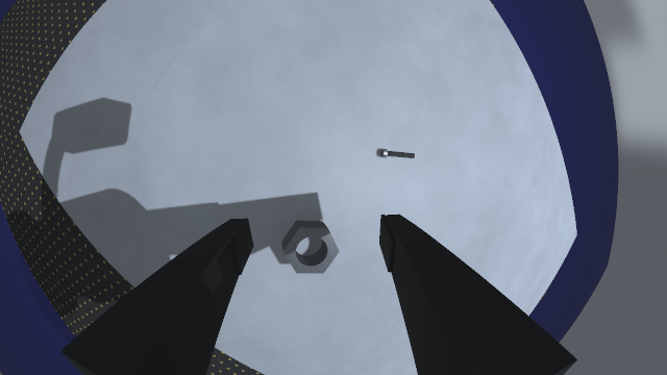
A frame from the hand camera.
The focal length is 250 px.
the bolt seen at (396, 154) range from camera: 17.7 centimetres.
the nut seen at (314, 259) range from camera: 16.9 centimetres.
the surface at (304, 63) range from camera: 15.5 centimetres.
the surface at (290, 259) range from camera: 15.5 centimetres.
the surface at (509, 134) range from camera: 21.4 centimetres.
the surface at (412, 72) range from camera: 17.6 centimetres.
